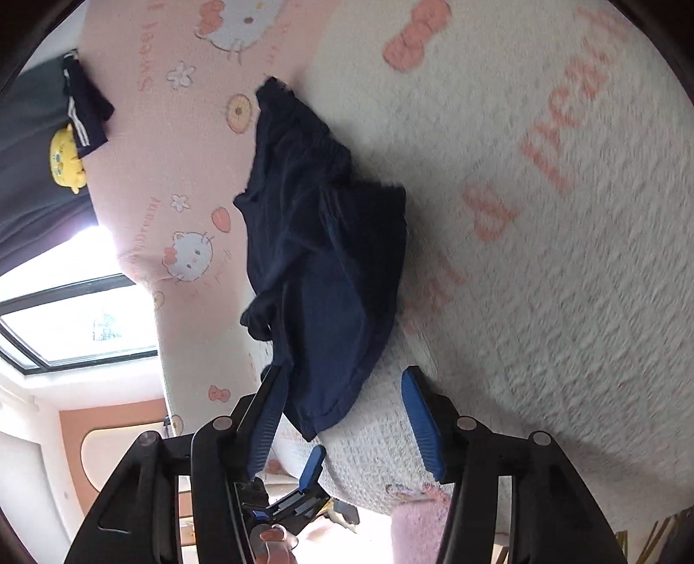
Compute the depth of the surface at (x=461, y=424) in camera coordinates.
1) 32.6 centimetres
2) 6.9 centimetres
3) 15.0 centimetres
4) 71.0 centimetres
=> 2) 6.9 centimetres
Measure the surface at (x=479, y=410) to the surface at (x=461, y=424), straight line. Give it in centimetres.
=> 2.0 centimetres
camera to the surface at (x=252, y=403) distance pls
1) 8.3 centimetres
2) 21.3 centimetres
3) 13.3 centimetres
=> 1) 8.3 centimetres
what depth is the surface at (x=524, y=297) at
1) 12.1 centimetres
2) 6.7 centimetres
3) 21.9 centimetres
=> 2) 6.7 centimetres
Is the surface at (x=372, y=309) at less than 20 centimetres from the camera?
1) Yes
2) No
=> 1) Yes
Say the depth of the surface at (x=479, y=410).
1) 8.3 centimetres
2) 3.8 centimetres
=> 1) 8.3 centimetres
